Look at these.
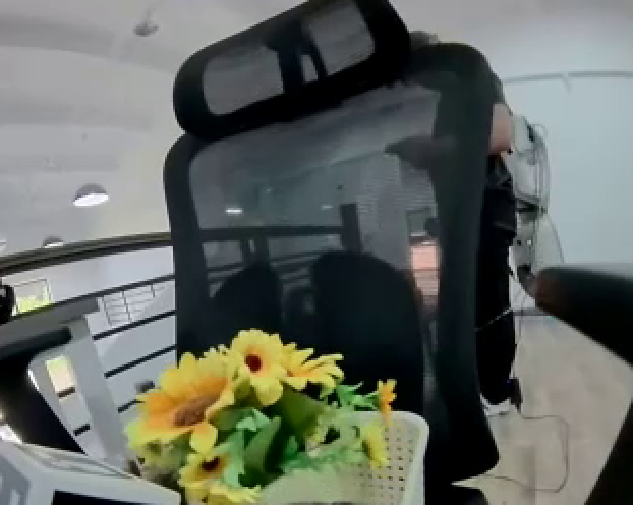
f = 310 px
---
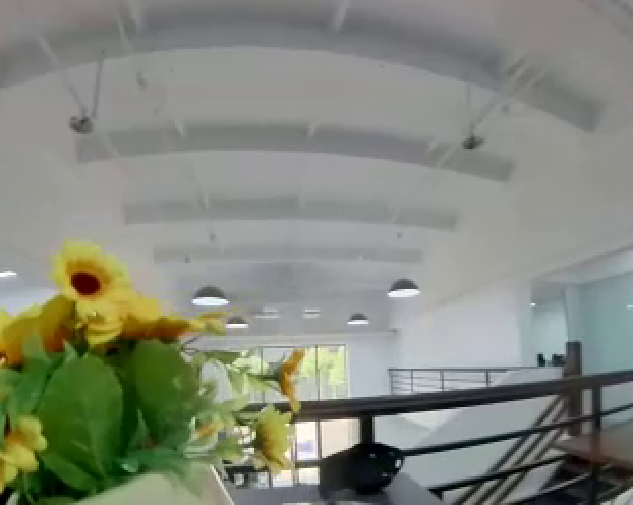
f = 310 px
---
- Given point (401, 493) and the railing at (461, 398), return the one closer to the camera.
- point (401, 493)
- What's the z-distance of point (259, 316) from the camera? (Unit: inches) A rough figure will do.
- 260 inches
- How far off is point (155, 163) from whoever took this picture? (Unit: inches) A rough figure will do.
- 143 inches
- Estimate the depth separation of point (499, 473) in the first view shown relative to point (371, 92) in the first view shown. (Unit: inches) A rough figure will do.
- 13 inches
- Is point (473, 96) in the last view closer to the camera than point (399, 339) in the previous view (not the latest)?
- no
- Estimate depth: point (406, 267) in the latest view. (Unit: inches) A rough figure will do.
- 260 inches
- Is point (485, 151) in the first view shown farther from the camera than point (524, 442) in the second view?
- no
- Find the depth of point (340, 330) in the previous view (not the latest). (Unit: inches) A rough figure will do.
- 14 inches
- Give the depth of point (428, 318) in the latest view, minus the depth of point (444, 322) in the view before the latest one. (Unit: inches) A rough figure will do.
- 222 inches
